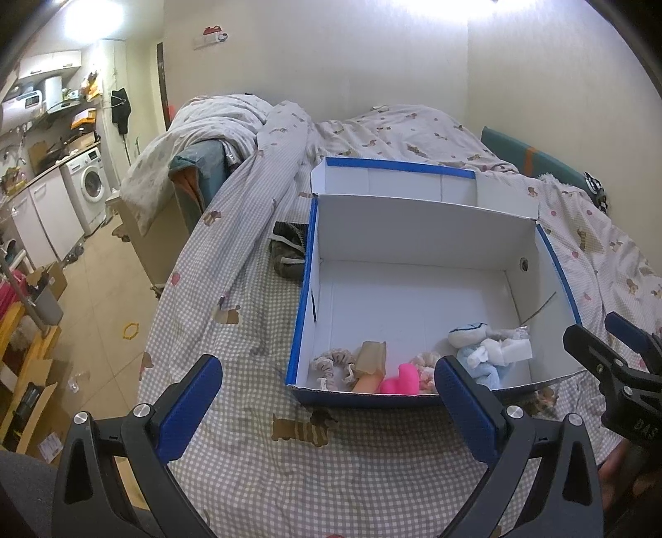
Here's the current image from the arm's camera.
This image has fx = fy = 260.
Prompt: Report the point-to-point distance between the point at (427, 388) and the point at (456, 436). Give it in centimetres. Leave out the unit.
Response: 7.1

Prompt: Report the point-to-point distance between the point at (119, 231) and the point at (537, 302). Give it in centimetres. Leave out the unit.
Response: 251.6

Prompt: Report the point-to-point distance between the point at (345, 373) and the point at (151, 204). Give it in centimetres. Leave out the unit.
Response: 69.8

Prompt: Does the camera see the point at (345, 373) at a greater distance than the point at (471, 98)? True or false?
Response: False

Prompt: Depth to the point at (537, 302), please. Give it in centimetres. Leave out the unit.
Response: 28.5

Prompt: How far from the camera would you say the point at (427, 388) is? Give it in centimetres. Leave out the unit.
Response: 26.2

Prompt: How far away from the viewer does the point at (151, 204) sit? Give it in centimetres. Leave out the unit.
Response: 58.7

